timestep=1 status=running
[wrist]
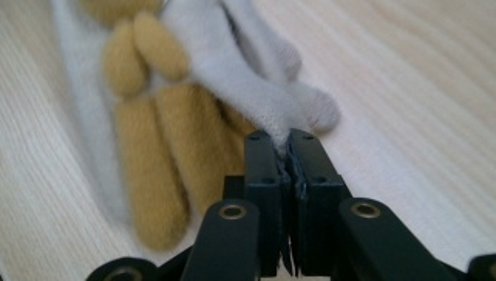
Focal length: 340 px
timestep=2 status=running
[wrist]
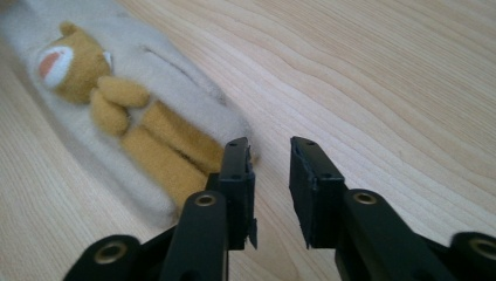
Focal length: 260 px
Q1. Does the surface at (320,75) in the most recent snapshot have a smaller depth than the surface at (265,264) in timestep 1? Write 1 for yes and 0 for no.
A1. 0

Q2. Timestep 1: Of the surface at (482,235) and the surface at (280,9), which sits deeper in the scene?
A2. the surface at (280,9)

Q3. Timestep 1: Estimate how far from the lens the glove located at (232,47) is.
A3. 0.135 m

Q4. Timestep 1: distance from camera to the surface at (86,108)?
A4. 0.146 m

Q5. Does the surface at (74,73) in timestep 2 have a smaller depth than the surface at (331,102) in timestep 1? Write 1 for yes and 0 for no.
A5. 1

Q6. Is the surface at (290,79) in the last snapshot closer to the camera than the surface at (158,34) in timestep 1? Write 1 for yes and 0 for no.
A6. 0

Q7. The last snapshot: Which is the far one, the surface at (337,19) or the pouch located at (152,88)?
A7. the surface at (337,19)

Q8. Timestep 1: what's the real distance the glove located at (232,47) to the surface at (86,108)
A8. 0.069 m

